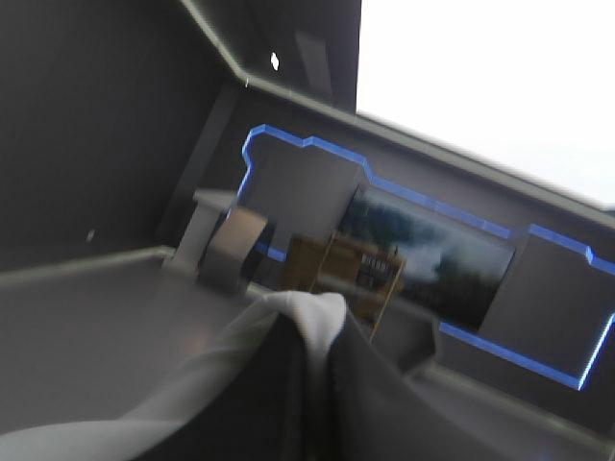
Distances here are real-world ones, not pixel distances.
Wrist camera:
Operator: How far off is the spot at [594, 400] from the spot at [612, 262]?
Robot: 1.44 meters.
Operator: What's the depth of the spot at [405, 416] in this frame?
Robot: 0.07 meters.
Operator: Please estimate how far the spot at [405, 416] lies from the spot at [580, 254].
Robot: 5.85 meters.
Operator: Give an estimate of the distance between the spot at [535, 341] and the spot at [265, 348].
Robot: 5.74 meters.
